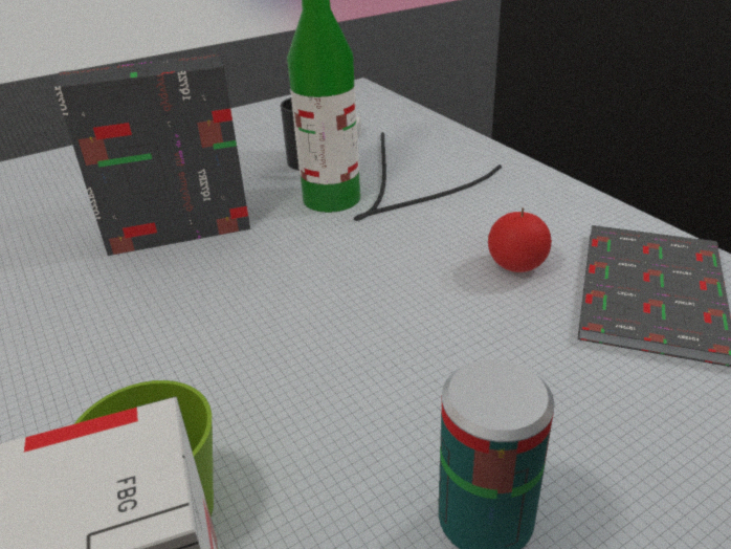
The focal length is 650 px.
Would you say the box @ x=156, y=150 lies more than 0.5m from where the camera is? Write 1 for yes and 0 for no.
1

which is deeper the bottle @ x=323, y=94 or the can @ x=492, y=456
the bottle

So how far away from us is the book @ x=657, y=295 in this picture?
0.626m

Measure the straight-line distance from the spot at x=353, y=187 to the bottle @ x=323, y=94.
0.129m

